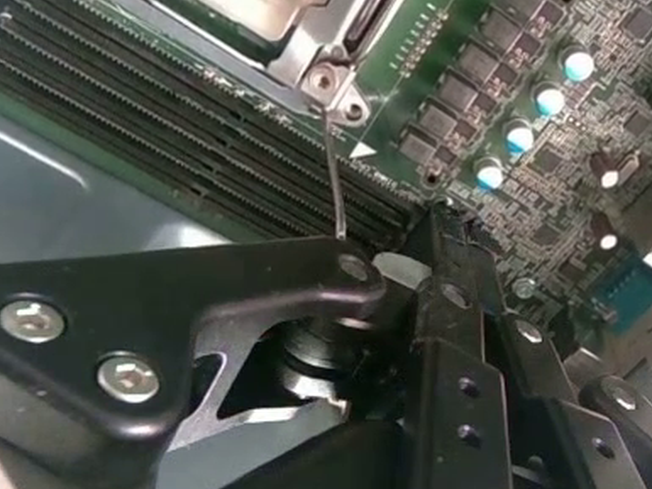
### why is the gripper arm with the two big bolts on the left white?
It isn't white, it's black.

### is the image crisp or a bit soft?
It's a bit soft, with fine board detail smeared.

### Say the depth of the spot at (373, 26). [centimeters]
Around 18.9 cm.

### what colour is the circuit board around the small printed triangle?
The board there is green.

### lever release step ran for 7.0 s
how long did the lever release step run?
7.0 s

